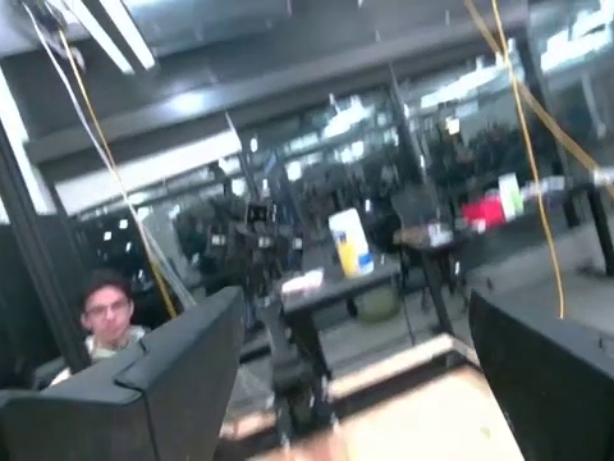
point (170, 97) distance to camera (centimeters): 341
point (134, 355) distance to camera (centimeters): 7
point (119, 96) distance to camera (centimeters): 336
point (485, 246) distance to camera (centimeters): 376
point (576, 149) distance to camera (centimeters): 368
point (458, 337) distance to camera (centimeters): 295
